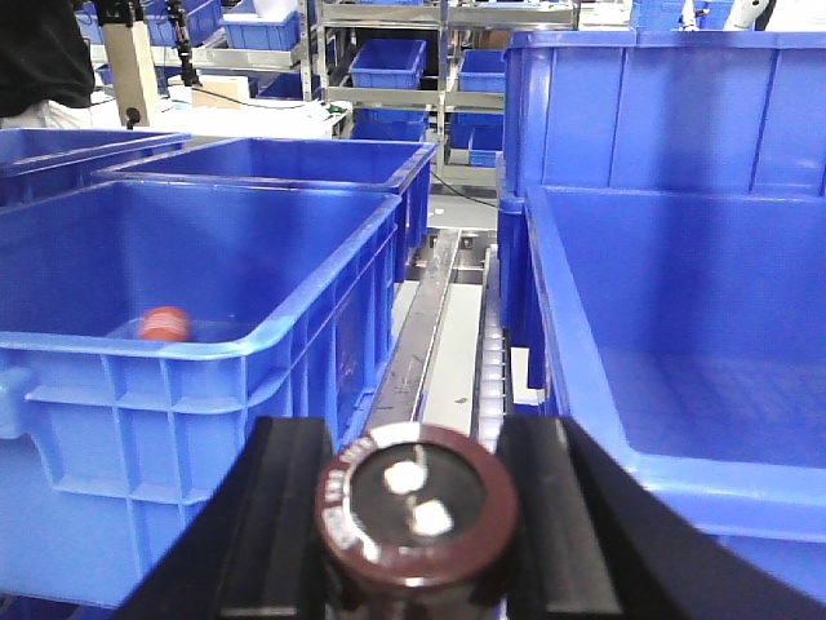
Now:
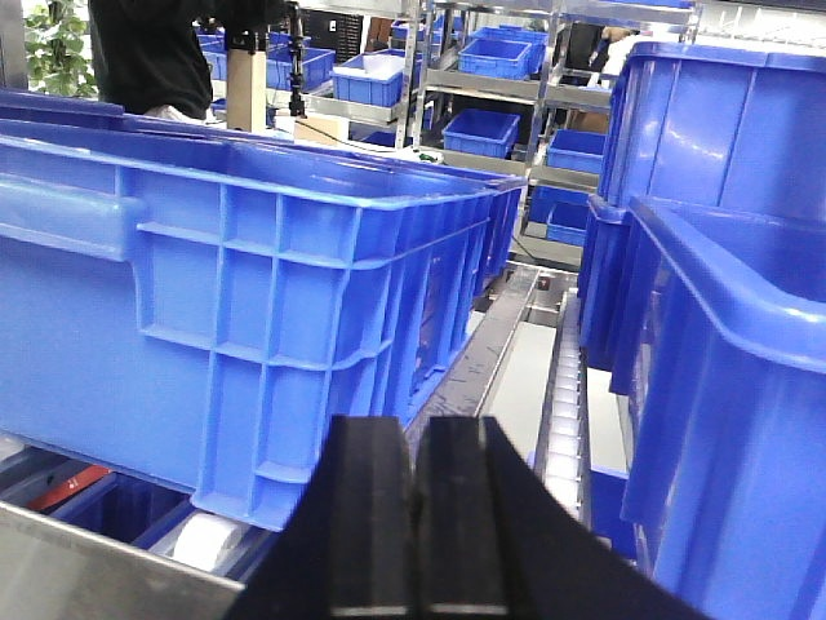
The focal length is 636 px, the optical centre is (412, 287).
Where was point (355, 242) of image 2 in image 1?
[246, 381]
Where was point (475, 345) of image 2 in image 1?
[401, 355]
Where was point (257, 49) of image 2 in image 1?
[134, 20]
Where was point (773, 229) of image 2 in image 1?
[661, 199]
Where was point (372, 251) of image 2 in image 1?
[266, 370]
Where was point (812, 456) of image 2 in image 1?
hidden
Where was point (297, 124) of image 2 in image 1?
[194, 92]
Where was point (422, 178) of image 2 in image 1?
[324, 191]
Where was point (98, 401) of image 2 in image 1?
[29, 546]
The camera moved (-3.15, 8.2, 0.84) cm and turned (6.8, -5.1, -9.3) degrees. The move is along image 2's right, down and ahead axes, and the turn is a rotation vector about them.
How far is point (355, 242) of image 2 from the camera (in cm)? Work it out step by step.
Match in image 1: (246, 381)
Lens distortion: small
Corrected for the turn = (246, 381) rotated by (-6.8, 5.1, 9.3) degrees = (283, 433)
Shift in y = 433 − 242 = 191 px
Pixels from centre = 433 − 287 = 146 px
Depth = (focal length × move down − pixels from centre × move ahead) ÷ shift = (636 × 8.2 − 146 × 0.84) ÷ 191 = (5215.2 − 122.64) ÷ 191 = 5092.56 ÷ 191 = 26.7 cm
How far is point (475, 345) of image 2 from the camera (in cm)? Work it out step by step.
Match in image 1: (401, 355)
Lens distortion: small
Corrected for the turn = (401, 355) rotated by (-6.8, 5.1, 9.3) degrees = (441, 434)
Shift in y = 434 − 345 = 89 px
Pixels from centre = 434 − 287 = 147 px
Depth = (focal length × move down − pixels from centre × move ahead) ÷ shift = (636 × 8.2 − 147 × 0.84) ÷ 89 = (5215.2 − 123.48) ÷ 89 = 5091.72 ÷ 89 = 57.2 cm
